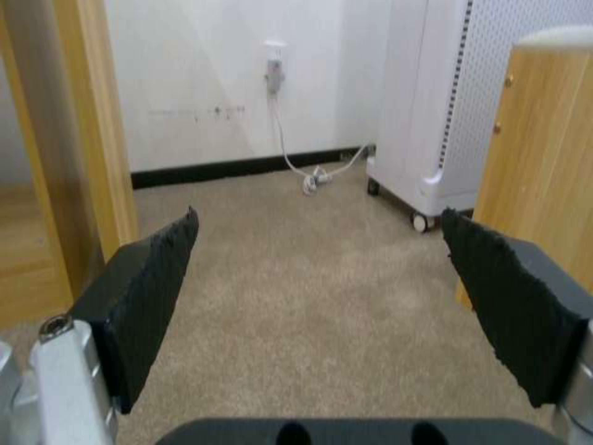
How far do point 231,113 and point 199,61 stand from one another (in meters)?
0.166

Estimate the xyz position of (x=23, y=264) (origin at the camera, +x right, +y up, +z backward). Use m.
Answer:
(-0.485, -0.056, -0.521)

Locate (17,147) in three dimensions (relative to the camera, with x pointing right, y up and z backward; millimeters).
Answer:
(-813, 162, -856)

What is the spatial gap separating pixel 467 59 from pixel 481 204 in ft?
1.020

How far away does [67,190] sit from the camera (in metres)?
0.588

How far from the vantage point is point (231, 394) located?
1.527 ft

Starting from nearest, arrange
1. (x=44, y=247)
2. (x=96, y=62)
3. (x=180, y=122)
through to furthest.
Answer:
(x=96, y=62) → (x=44, y=247) → (x=180, y=122)

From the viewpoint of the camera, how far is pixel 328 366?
517 millimetres

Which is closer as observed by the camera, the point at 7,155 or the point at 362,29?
the point at 7,155

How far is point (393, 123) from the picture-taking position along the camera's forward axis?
0.930 m

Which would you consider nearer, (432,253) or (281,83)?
(432,253)

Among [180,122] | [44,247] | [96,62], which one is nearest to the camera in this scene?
[96,62]

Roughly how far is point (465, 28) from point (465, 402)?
2.024 feet

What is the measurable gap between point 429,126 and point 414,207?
0.590ft

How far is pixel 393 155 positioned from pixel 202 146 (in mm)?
672

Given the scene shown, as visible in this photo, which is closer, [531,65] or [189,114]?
[531,65]

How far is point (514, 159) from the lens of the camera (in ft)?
1.731

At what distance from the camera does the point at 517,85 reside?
0.507 m

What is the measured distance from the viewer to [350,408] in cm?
46.1

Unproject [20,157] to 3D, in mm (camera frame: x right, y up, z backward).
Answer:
(-815, 142, -865)

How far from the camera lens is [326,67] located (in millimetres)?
1206

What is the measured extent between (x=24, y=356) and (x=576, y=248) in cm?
91.3

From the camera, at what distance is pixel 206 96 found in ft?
3.458
